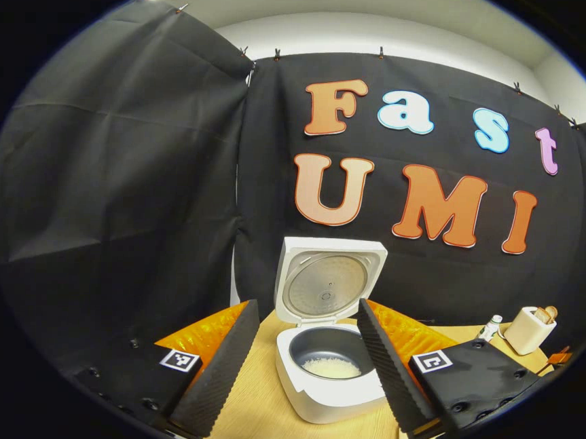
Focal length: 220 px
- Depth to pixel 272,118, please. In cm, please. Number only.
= 94.1
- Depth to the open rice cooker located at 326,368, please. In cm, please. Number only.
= 43.2
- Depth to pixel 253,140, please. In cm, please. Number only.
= 97.2
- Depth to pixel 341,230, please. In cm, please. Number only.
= 84.0
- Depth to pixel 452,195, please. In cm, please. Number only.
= 66.5
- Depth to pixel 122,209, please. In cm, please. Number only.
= 49.2
